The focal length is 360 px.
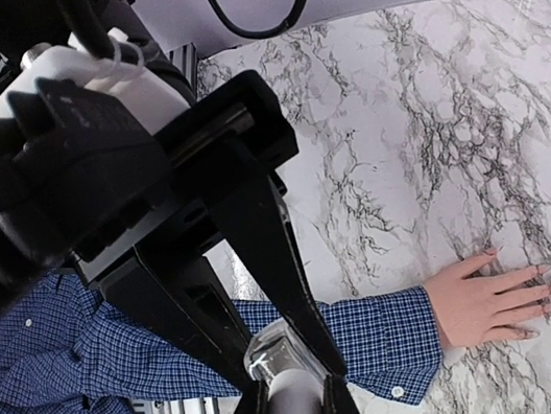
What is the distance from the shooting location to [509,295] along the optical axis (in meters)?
0.31

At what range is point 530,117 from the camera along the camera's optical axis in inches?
15.62

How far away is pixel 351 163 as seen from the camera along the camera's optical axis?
445 millimetres

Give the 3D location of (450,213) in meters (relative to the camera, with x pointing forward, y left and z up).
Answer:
(0.382, -0.201, -0.007)

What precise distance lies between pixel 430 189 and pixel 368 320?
0.18 metres

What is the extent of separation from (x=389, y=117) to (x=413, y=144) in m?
0.05

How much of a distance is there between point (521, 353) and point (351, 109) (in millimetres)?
376

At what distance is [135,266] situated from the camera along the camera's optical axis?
0.341 ft

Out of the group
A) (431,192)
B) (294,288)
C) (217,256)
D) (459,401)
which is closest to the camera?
(294,288)

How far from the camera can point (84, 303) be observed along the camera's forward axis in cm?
44.2

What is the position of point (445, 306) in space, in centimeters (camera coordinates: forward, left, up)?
(31.4, -16.4, -9.7)

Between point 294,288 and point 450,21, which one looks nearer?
point 294,288

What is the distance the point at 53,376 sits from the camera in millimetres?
373

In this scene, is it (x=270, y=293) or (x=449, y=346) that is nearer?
(x=270, y=293)

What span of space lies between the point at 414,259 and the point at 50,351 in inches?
19.17

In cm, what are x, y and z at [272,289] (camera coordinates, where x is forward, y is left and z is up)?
(11.0, 0.1, -2.5)

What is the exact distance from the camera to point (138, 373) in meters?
0.35

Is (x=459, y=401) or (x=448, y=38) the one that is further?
(x=448, y=38)

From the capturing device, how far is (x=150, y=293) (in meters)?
0.10

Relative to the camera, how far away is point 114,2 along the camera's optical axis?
12.2cm

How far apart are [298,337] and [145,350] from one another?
0.30m

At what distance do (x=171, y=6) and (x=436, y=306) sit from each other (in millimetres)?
629

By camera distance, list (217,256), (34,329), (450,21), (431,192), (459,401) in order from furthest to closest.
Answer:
(450,21) > (34,329) > (217,256) > (431,192) > (459,401)
